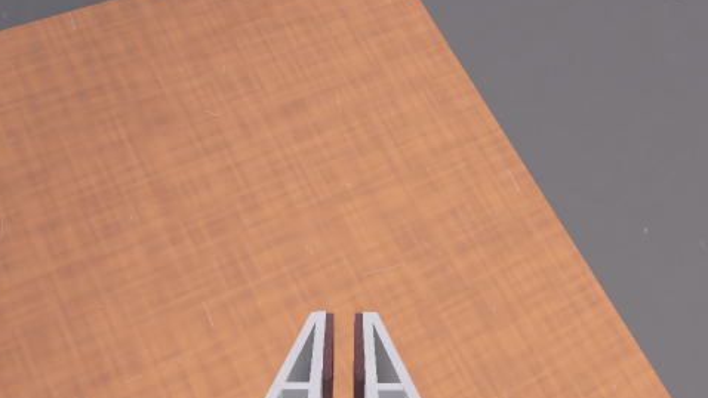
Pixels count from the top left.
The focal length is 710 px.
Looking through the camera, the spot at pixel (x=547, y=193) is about 33.3 cm away.
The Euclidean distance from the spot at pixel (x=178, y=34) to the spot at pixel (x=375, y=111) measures 9.7 cm.
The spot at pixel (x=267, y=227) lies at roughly 30.1 cm from the camera.
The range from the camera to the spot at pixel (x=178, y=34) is 33.2 cm.
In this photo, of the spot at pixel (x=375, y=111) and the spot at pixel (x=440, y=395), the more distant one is the spot at pixel (x=375, y=111).
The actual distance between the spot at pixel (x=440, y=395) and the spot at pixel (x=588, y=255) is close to 9.8 cm.
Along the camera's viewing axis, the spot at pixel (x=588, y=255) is 32.3 cm out.
